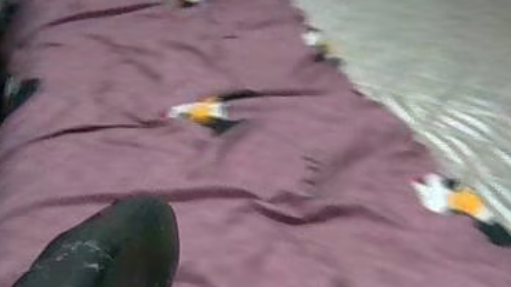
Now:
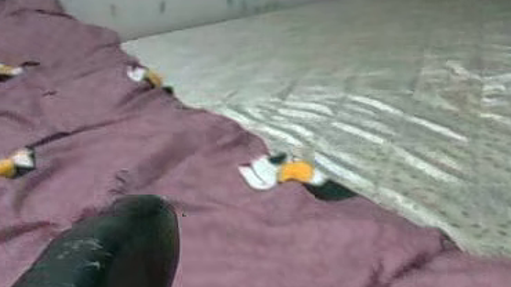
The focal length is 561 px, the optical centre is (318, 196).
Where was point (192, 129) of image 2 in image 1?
[372, 125]
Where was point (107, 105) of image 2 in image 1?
[285, 67]
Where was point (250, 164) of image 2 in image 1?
[422, 180]
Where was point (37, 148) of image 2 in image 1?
[231, 102]
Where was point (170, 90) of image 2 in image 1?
[339, 63]
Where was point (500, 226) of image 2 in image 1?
out of view
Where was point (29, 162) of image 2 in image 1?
[224, 115]
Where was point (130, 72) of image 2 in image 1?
[304, 33]
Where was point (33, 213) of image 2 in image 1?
[235, 177]
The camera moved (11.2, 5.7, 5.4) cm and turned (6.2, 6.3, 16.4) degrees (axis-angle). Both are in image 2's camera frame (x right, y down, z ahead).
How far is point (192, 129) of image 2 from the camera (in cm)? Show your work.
In image 1: (372, 125)
Lens distortion: small
Without the rotation = (372, 125) rotated by (-6.2, -6.3, -16.4) degrees = (297, 182)
Parallax in x = 297 - 192 = 105 px
Pixels from centre = 297 - 318 = -21 px
Depth = (focal length * move right - pixels from centre * move ahead) / parallax = (561 * 11.2 - (-21) * 5.4) / 105 = (6283.2 - (-113.4)) / 105 = 6396.6 / 105 = 60.9 cm
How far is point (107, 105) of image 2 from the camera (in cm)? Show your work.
In image 1: (285, 67)
Lens distortion: small
Without the rotation = (285, 67) rotated by (-6.2, -6.3, -16.4) degrees = (198, 151)
Parallax in x = 198 - 107 = 91 px
Pixels from centre = 198 - 318 = -120 px
Depth = (focal length * move right - pixels from centre * move ahead) / parallax = (561 * 11.2 - (-120) * 5.4) / 91 = (6283.2 - (-648)) / 91 = 6931.2 / 91 = 76.2 cm
